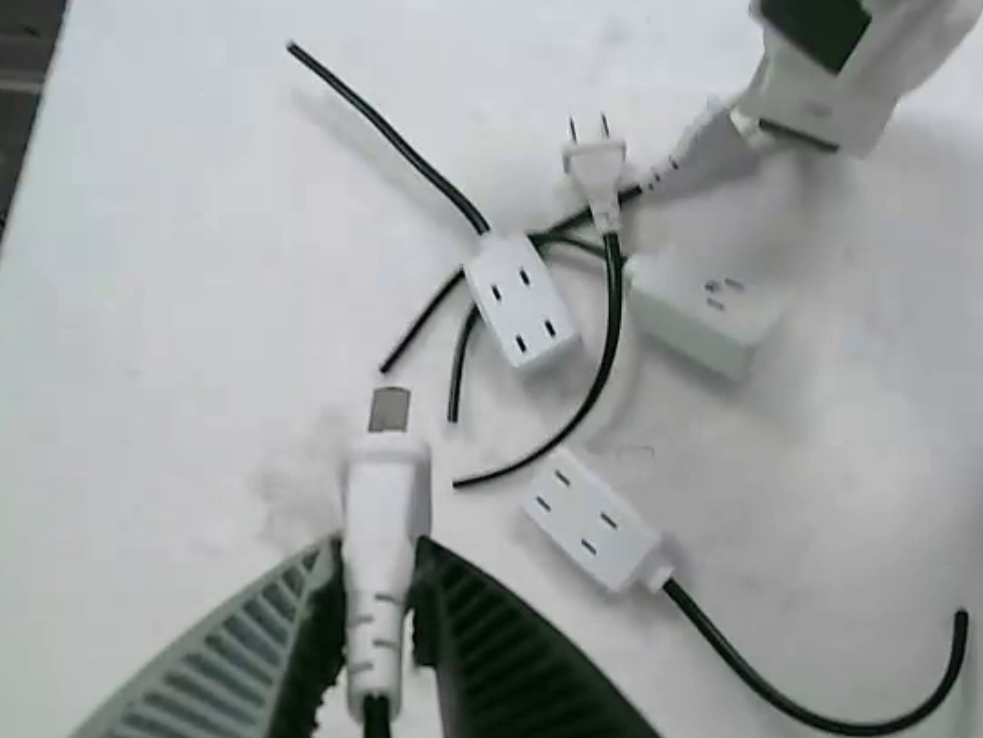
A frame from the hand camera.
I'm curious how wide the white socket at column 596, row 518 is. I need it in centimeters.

3 cm

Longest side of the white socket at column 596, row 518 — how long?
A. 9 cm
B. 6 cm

B. 6 cm

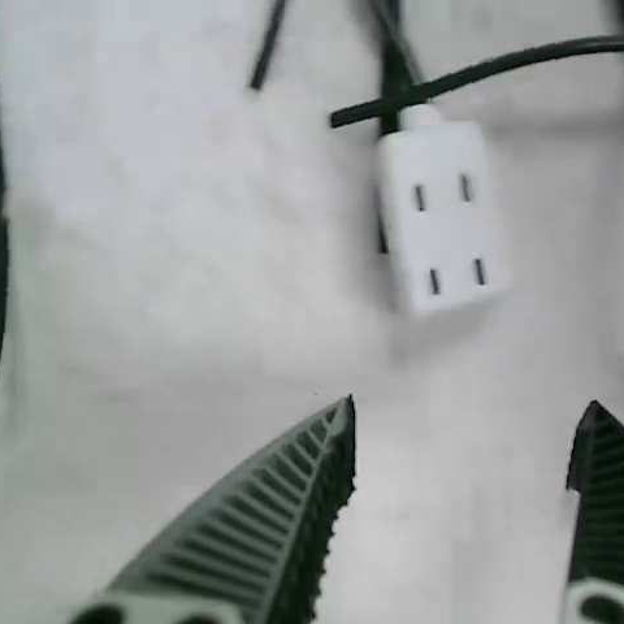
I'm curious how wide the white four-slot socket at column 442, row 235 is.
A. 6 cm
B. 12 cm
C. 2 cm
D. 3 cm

D. 3 cm

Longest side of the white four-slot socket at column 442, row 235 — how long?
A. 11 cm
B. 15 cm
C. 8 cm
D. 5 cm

D. 5 cm

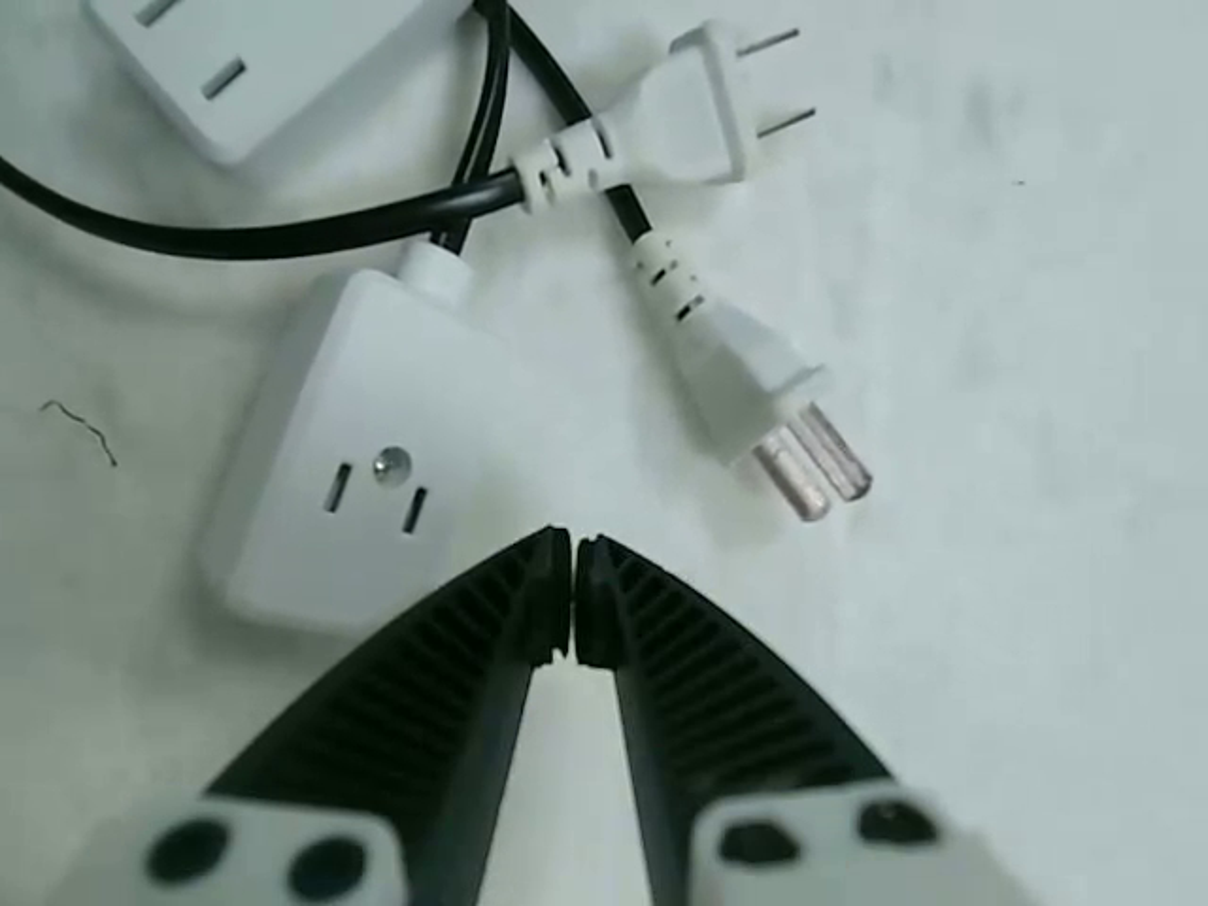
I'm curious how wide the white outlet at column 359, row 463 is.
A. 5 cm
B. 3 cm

B. 3 cm

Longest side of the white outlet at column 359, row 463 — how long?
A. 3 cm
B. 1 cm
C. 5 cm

C. 5 cm

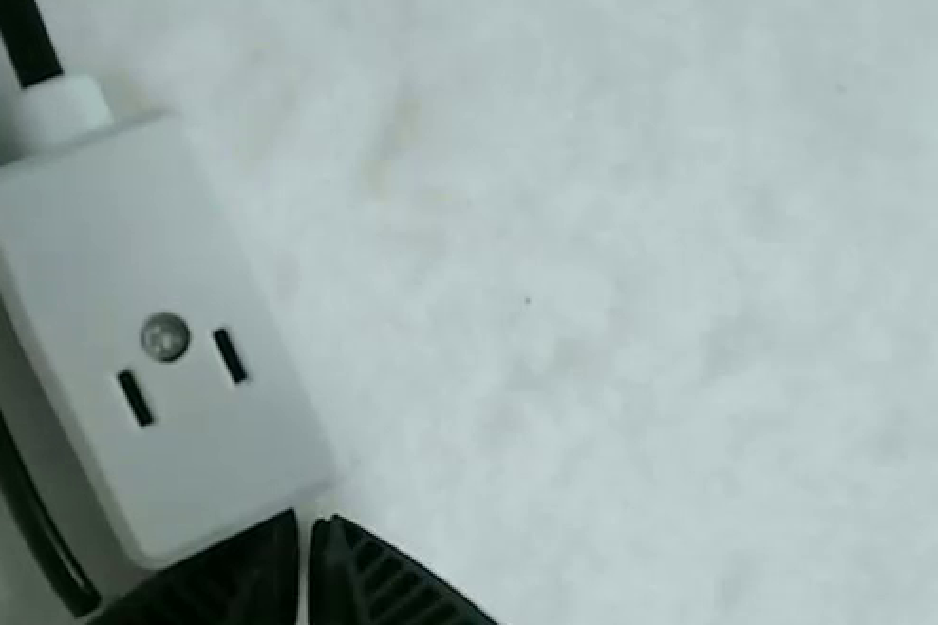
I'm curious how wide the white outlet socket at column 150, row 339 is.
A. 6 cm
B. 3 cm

B. 3 cm

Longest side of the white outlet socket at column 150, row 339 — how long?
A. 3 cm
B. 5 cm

B. 5 cm

